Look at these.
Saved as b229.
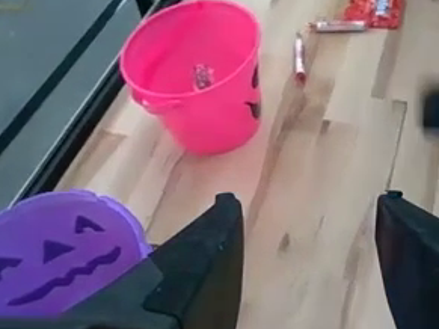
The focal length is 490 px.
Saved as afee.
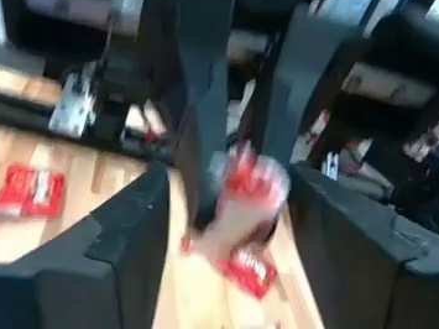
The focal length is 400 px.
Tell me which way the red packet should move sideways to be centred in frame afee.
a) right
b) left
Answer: a
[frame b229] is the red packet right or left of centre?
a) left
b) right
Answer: b
